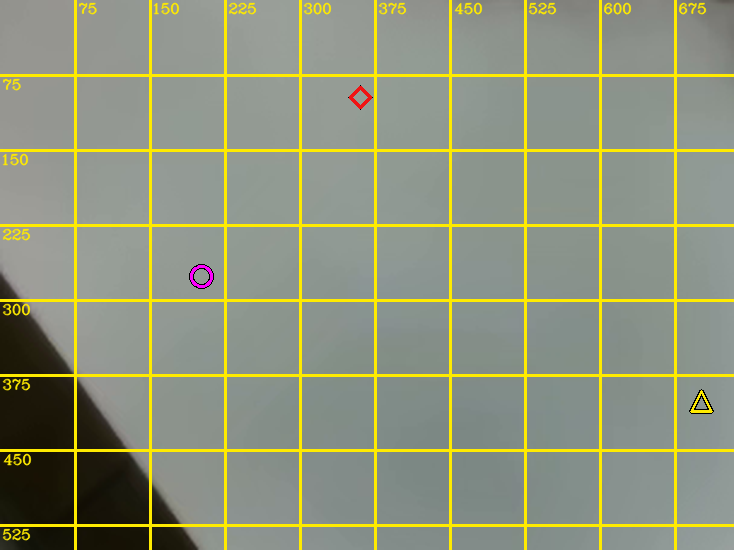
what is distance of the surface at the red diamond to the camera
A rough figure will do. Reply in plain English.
41 centimetres or so.

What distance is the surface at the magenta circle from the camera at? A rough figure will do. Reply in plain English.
The camera is 40 centimetres from the surface at the magenta circle.

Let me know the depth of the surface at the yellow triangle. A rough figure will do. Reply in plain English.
36 centimetres from the camera.

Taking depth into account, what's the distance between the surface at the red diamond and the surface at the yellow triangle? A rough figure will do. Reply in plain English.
13 centimetres or so.

